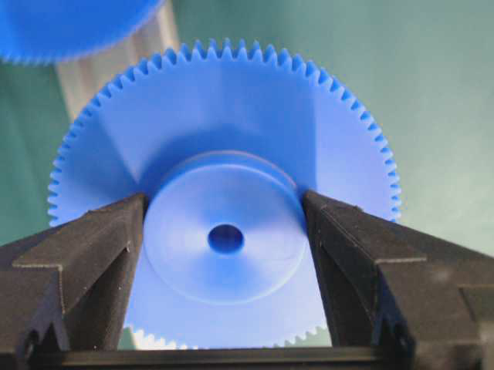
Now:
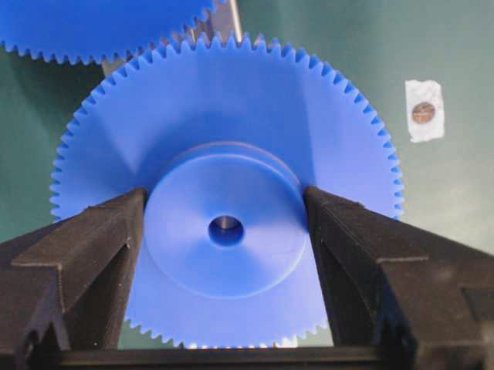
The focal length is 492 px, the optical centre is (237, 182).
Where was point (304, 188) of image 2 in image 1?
moved
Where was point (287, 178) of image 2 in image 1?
moved
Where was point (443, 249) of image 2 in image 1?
on the gripper
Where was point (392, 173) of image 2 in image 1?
moved
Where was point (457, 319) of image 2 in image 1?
on the gripper
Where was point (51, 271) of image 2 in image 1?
on the gripper
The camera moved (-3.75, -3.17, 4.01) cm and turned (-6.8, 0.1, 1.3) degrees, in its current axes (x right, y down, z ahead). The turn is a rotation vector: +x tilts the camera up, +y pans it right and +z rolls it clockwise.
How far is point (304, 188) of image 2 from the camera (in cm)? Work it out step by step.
Match in image 1: it moved, so can't triangulate
Depth by eye ≈ 16.7 cm
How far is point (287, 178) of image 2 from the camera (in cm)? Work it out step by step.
Match in image 1: it moved, so can't triangulate
Depth by eye ≈ 15.3 cm
